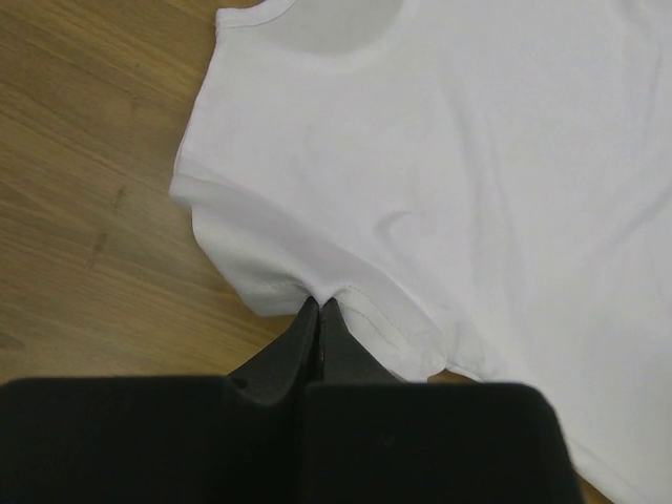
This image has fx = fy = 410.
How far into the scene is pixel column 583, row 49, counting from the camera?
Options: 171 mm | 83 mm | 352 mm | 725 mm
352 mm
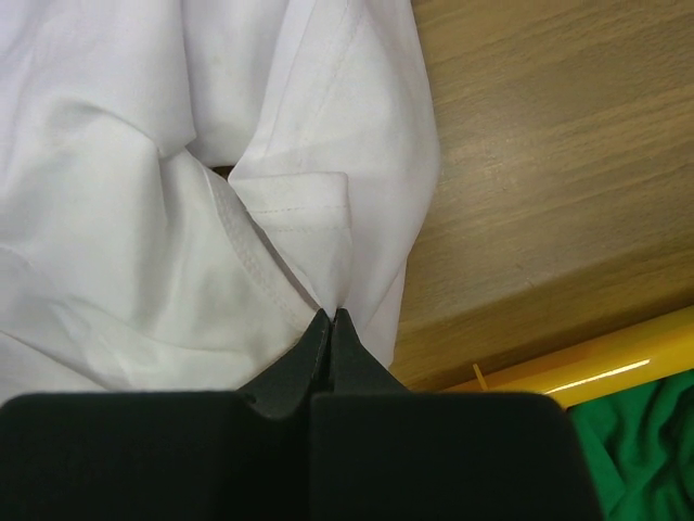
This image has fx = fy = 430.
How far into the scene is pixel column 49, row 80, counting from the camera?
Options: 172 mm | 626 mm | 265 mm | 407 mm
172 mm
